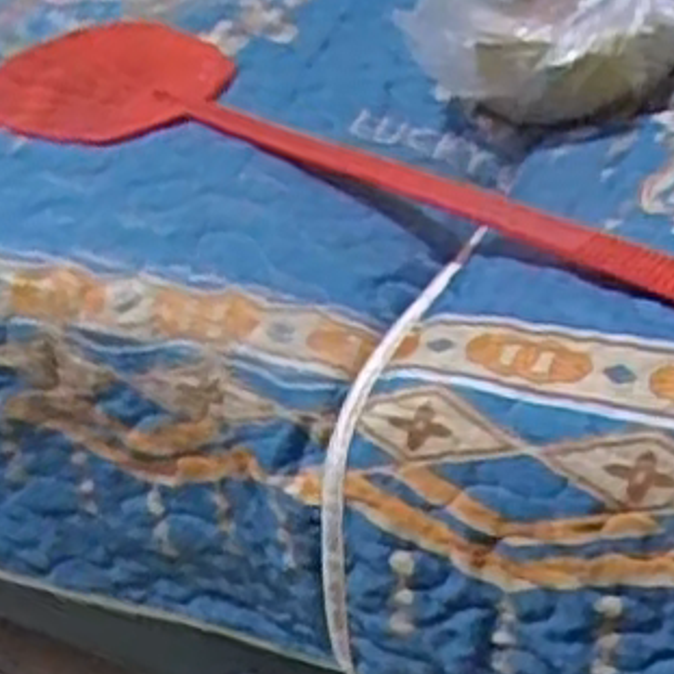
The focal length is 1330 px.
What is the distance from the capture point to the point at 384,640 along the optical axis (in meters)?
0.61

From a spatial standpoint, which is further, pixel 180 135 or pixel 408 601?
pixel 180 135

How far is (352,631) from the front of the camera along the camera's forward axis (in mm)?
621

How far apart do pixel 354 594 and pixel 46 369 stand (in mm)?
190

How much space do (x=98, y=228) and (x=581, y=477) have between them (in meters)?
0.27

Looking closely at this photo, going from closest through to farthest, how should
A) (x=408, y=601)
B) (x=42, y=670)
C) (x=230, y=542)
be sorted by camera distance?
(x=408, y=601)
(x=230, y=542)
(x=42, y=670)

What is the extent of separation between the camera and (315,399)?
602 mm

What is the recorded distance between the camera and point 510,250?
0.61 meters

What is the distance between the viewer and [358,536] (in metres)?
0.59

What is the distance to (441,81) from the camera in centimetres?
68.6

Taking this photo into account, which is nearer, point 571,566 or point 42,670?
point 571,566

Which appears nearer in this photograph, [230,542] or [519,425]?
[519,425]

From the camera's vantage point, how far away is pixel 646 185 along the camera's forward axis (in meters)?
0.61

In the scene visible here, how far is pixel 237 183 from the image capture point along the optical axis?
0.66m

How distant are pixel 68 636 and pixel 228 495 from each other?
0.939 feet

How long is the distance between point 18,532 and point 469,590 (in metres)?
0.30

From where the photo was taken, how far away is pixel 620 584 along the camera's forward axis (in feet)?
1.80

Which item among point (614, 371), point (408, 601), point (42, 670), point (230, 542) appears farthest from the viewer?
point (42, 670)

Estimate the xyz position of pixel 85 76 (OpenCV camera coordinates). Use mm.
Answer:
(-135, -140, 729)

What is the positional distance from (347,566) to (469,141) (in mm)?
233

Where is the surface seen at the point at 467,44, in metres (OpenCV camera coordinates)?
(0.064, -0.144, 0.655)

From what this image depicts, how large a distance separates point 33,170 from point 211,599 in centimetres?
24.2

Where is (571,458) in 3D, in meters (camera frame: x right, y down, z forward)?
(0.096, 0.050, 0.539)
